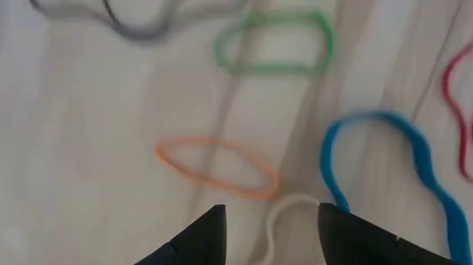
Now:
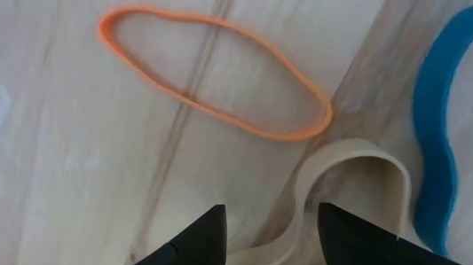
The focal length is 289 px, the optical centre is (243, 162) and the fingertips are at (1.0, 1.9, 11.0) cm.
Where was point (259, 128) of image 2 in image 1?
[240, 190]
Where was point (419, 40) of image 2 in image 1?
[316, 139]
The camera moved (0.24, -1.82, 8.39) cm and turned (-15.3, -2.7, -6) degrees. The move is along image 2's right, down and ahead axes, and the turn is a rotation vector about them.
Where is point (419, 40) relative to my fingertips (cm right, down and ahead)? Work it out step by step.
Match in image 1: (316, 139)
Lens distortion: small
Corrected for the turn = (316, 139) rotated by (15.3, 2.7, 6) degrees = (342, 66)
Parallax in x = 342 − 419 = -77 px
Pixels from centre = 342 − 243 = 99 px
Depth = (focal length × move right − pixels from centre × move ahead) ÷ parallax = (289 × 0.24 − 99 × 8.39) ÷ (-77) = (69.36 − 830.61) ÷ (-77) = -761.25 ÷ (-77) = 9.9 cm
Right of the camera = (x − centre x) × depth ÷ focal length = (419 − 243) × 9.9 ÷ 289 = 6.0 cm
Down from the camera = (y − centre y) × depth ÷ focal length = (40 − 162) × 9.9 ÷ 289 = -4.2 cm
From the fingertips = (right, down, depth) − fingertips = (6.0, -4.2, 9.9) − (1.0, 1.9, 11.0) = (5.0, -6.1, -1.1) cm
Between the fingers? no
